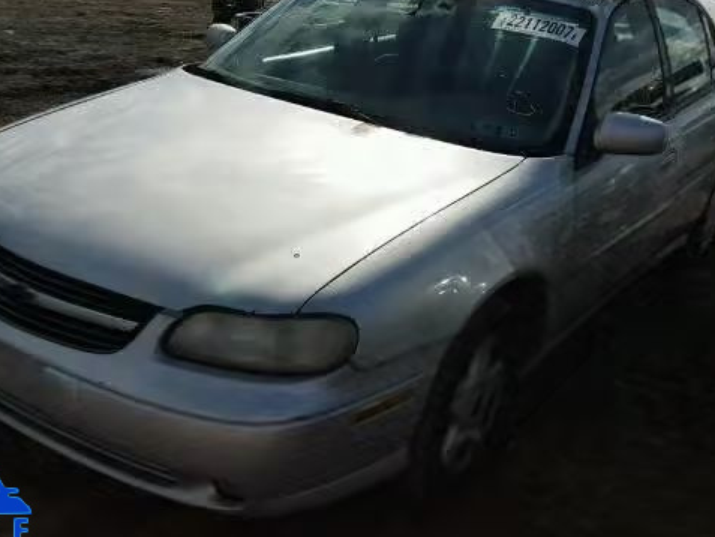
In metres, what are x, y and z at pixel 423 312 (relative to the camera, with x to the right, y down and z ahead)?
(0.17, 0.12, 2.53)

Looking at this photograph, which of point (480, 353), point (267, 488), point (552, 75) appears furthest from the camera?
point (552, 75)

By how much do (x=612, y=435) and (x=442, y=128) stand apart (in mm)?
1283

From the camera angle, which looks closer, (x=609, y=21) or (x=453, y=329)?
(x=453, y=329)

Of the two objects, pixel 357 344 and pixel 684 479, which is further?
pixel 684 479

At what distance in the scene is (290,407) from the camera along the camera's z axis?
7.57 feet

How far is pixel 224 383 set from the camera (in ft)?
7.64

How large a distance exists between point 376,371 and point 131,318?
2.08 ft

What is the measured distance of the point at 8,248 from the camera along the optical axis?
101 inches

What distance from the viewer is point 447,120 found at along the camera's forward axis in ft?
11.0

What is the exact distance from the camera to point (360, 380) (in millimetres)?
2404

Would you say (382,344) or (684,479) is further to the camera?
(684,479)

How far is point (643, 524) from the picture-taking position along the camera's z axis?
307 centimetres

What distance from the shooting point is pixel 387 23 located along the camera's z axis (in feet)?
12.4

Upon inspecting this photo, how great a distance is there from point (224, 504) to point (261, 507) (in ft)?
0.31

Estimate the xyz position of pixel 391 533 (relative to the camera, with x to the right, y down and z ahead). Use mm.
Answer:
(102, 787, 2883)

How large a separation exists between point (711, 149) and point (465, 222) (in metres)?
2.26

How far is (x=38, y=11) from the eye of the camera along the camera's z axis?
12.2 meters

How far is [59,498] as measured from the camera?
113 inches

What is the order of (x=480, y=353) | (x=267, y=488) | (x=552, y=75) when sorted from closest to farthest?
(x=267, y=488) < (x=480, y=353) < (x=552, y=75)

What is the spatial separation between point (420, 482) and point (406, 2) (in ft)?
6.53

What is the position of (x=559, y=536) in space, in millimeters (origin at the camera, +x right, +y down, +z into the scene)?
(614, 812, 2959)

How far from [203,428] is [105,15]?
11241mm
